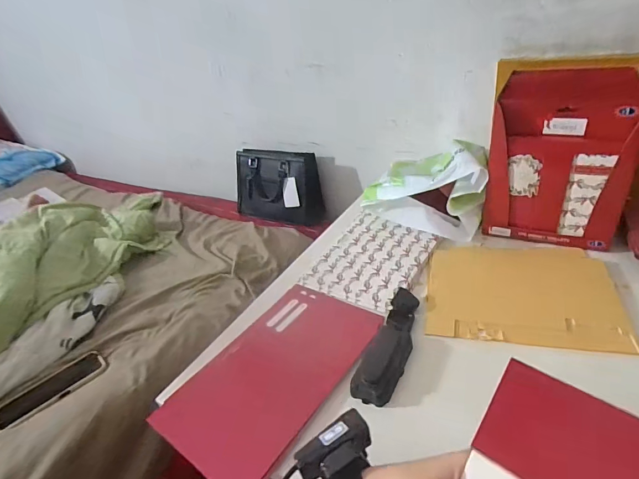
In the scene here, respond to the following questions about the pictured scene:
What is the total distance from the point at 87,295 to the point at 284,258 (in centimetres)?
44.7

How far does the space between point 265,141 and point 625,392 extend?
1041 mm

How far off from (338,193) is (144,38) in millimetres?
920

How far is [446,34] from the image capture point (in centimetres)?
78.3

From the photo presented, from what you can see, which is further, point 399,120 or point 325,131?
point 325,131

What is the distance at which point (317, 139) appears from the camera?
3.580ft

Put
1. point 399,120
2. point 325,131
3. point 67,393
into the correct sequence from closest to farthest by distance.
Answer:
point 67,393 < point 399,120 < point 325,131

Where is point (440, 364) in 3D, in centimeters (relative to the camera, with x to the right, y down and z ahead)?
(15.9, 16.3, 47.9)

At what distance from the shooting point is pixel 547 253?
0.610m

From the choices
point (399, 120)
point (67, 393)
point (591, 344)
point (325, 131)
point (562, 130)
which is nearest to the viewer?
point (591, 344)

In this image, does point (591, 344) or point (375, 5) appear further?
point (375, 5)

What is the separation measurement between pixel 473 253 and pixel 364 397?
337 millimetres

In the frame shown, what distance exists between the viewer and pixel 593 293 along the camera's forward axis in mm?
516

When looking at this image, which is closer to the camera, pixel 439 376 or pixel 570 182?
pixel 439 376

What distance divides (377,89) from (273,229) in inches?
17.62

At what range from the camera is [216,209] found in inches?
49.71

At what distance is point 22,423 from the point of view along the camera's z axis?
25.19 inches

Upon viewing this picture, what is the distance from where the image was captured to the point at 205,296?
2.743 ft

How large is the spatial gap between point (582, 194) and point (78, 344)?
38.08 inches

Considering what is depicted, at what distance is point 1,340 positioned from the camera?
758 mm

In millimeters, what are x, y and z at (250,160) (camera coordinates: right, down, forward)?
(-201, -235, 1138)

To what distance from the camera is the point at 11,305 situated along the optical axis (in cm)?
78.6

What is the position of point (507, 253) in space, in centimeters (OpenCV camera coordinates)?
(32.7, 2.3, 63.1)
